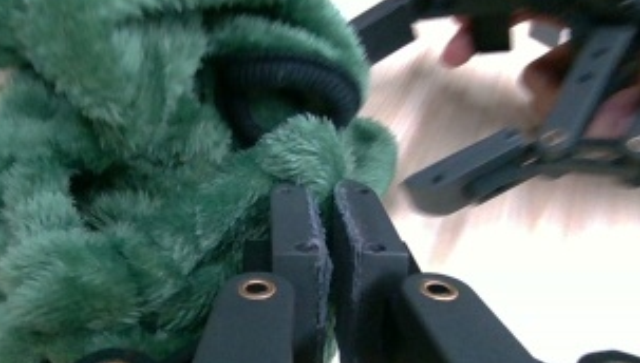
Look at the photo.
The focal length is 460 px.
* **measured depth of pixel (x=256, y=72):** 0.12 metres.
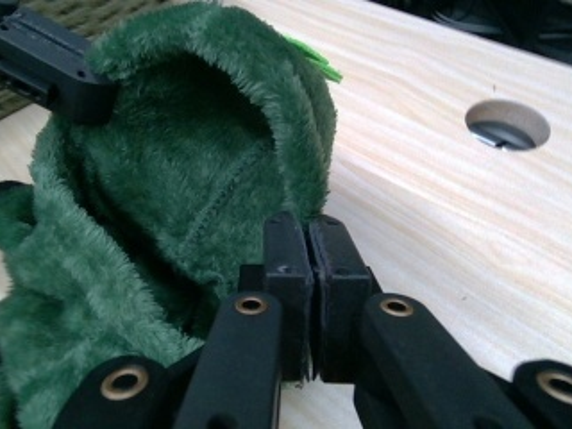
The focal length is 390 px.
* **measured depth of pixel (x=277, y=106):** 0.10 metres.
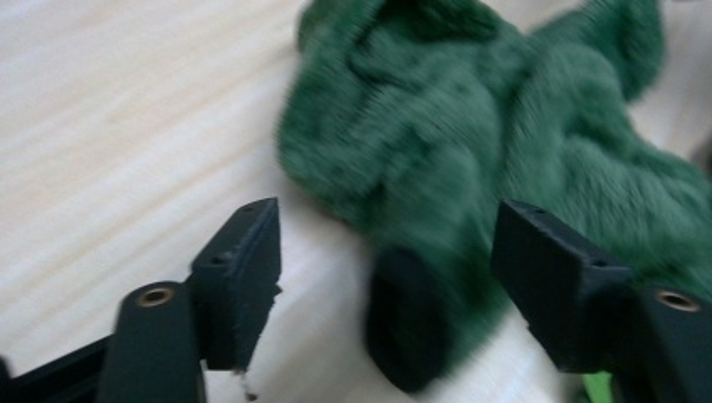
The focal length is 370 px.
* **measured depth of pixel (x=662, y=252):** 0.10 metres.
